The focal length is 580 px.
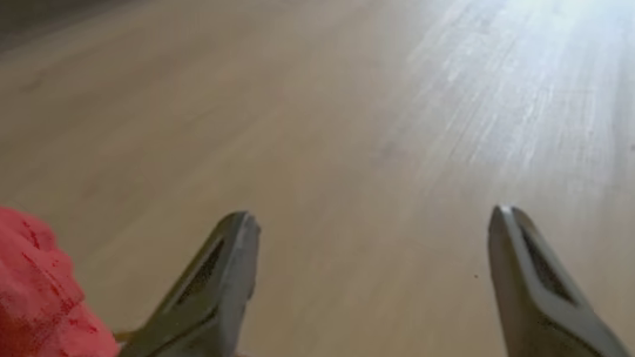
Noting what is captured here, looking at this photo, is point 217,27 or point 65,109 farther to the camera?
point 217,27

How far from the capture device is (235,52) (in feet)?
4.449

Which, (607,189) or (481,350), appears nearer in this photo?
(481,350)

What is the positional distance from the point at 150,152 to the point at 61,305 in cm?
70.9

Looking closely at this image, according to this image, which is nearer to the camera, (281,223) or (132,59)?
(281,223)

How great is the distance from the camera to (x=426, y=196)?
94.5cm

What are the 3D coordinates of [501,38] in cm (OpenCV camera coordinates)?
(49.9, -37.9, 151.4)

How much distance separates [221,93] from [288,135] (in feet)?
0.680

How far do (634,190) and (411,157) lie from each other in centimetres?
39.3

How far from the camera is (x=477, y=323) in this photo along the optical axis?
28.93 inches

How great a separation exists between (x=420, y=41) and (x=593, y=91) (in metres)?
0.438

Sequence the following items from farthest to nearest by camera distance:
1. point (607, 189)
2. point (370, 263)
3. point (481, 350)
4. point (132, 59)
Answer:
point (132, 59) → point (607, 189) → point (370, 263) → point (481, 350)

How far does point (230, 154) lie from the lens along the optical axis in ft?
3.356

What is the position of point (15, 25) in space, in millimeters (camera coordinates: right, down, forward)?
(-727, -372, 1433)

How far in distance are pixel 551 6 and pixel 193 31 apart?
1108 mm

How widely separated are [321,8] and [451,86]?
536 millimetres

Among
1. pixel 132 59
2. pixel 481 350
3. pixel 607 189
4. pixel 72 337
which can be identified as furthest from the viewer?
pixel 132 59

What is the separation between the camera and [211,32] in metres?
1.443

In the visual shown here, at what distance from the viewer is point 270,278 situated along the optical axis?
78.4 cm

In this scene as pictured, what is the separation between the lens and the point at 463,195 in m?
0.948

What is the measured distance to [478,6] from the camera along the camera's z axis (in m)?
1.715

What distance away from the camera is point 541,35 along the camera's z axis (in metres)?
1.544

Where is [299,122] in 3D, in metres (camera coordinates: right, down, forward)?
(-0.033, -0.107, 1.118)
